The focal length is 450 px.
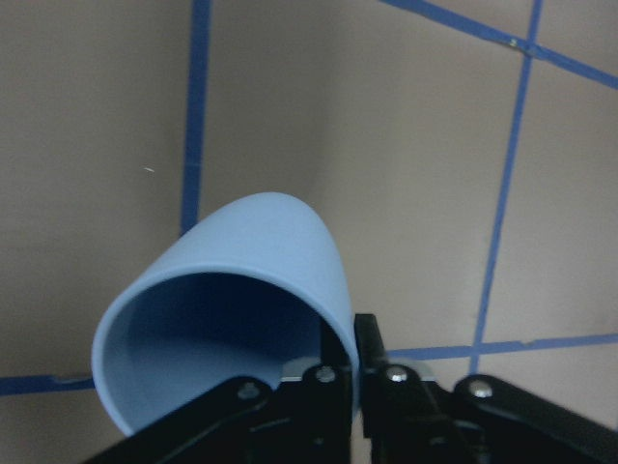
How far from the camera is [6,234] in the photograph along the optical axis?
0.222m

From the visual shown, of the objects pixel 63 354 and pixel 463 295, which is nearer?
pixel 63 354

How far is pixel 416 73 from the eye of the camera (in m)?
0.292

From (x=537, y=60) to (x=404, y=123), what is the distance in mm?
130

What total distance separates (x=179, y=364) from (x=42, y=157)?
133 millimetres

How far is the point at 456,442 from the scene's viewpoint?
85 mm

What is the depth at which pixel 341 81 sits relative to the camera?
0.898 ft

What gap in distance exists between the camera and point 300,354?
190 millimetres

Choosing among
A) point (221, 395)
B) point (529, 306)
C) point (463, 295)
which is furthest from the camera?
point (529, 306)

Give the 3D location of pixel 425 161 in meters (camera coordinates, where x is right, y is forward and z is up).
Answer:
(0.077, 0.301, 0.048)

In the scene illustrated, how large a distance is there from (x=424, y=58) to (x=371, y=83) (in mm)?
44

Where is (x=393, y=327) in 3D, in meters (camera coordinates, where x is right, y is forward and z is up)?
(0.057, 0.312, -0.065)

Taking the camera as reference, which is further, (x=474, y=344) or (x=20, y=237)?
(x=474, y=344)

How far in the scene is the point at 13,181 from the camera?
8.62 inches

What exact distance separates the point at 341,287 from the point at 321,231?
1.87 inches

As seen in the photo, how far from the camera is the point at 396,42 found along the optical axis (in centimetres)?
28.5

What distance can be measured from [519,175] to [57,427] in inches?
13.51

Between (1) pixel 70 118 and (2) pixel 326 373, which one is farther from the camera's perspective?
(1) pixel 70 118

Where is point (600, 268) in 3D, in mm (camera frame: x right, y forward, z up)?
(247, 382, -29)

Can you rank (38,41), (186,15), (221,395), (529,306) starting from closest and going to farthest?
1. (221,395)
2. (38,41)
3. (186,15)
4. (529,306)

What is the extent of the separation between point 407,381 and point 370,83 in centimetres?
21.5

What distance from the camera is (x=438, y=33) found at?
0.298m

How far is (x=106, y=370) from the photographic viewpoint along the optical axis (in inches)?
5.23
